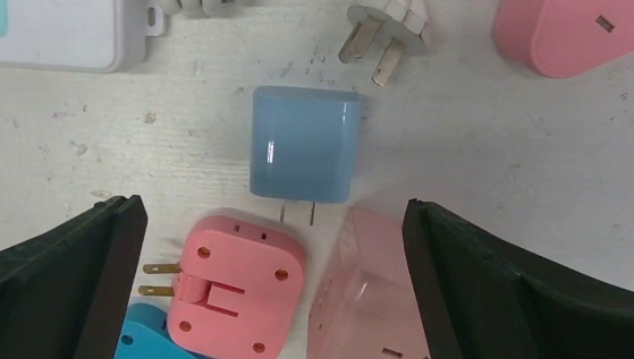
distance camera to the surface at <546, 58> = 17.7 centimeters.
the surface at <548, 11> distance from lens = 16.9 centimeters.
the surface at <31, 284> or the surface at <380, 258> farther away = The surface at <380, 258>.
the surface at <1, 144> z distance from camera = 21.9 centimeters.
